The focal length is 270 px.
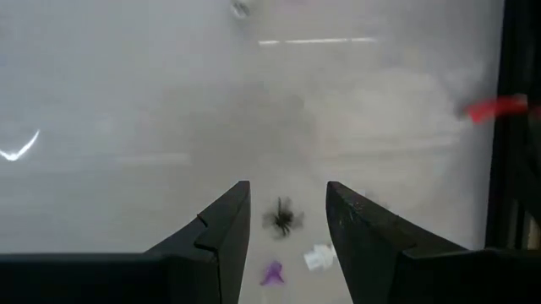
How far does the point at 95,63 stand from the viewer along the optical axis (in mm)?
194

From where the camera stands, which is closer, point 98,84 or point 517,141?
point 98,84

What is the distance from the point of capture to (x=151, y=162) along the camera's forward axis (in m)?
0.21

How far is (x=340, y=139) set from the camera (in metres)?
0.22

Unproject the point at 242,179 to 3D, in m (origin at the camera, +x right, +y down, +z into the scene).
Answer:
(-0.020, 0.022, 0.219)

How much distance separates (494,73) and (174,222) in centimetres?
28.5

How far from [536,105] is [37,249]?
0.41m

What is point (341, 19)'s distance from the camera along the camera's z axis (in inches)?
7.96

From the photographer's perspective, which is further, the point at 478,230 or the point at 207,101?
the point at 478,230

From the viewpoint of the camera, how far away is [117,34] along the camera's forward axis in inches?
7.54

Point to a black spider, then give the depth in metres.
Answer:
(283, 217), 0.228 metres

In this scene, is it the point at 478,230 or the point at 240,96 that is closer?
the point at 240,96

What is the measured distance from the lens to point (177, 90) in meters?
0.20

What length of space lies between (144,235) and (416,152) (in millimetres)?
233

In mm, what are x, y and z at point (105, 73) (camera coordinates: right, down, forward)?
(-117, -56, 196)

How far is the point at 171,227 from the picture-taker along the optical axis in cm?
22.2

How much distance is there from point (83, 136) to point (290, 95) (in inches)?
6.19

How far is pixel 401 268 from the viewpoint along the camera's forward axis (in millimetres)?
60
